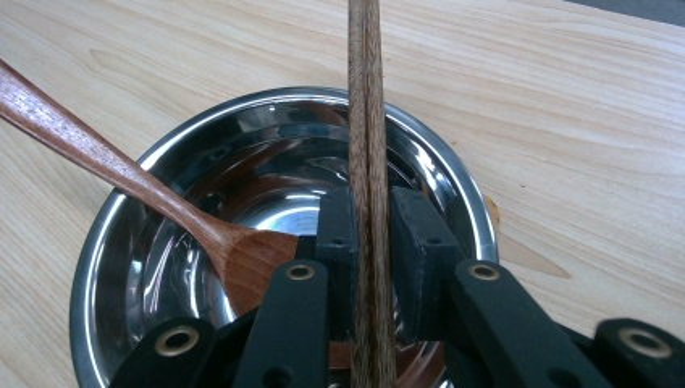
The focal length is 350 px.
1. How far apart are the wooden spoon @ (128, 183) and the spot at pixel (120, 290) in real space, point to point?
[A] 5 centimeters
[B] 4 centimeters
[B]
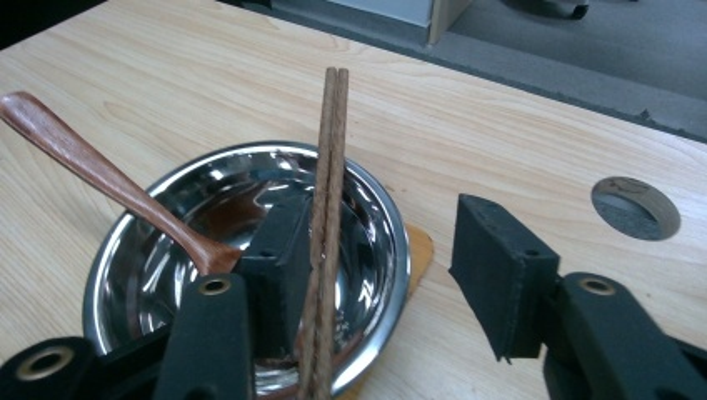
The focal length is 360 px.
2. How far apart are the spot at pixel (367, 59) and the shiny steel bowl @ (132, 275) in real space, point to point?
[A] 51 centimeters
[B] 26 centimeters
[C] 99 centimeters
[B]
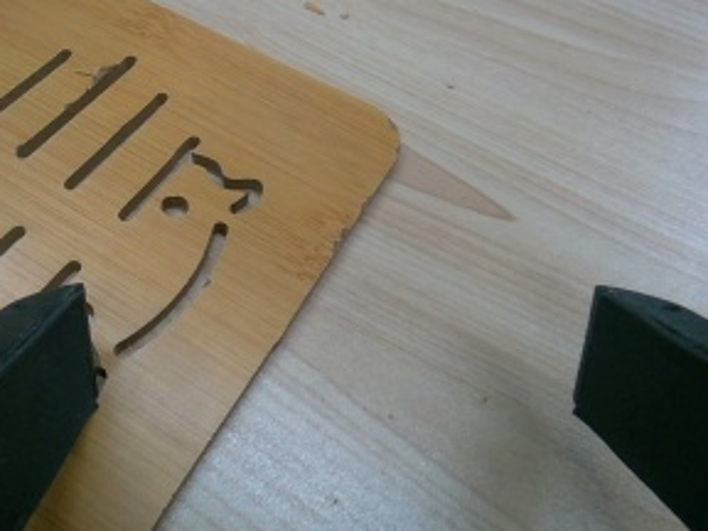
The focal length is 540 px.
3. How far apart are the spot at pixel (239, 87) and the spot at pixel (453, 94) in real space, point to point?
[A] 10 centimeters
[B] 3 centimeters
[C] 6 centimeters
[C]
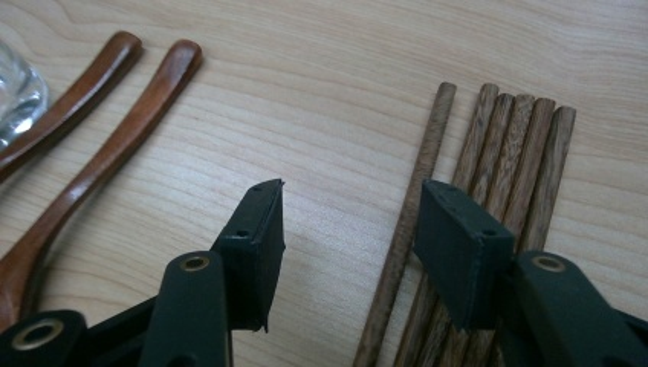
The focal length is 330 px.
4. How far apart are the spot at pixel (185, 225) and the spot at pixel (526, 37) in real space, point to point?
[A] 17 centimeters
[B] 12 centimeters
[A]
